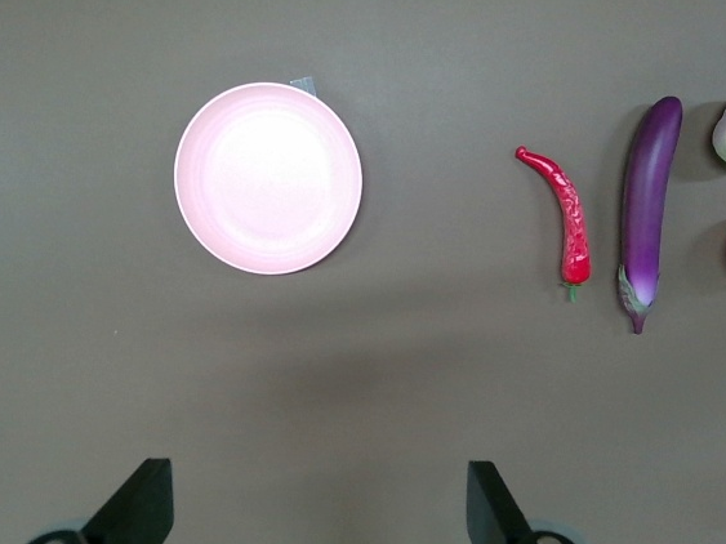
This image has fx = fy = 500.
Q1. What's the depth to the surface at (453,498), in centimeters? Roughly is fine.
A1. About 61 cm

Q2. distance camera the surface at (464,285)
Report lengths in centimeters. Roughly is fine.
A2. About 57 cm

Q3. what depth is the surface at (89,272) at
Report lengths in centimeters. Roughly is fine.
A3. About 56 cm

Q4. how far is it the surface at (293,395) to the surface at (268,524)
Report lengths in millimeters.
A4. About 177 mm

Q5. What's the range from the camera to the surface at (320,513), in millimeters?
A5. About 614 mm

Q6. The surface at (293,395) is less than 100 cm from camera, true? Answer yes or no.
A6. Yes

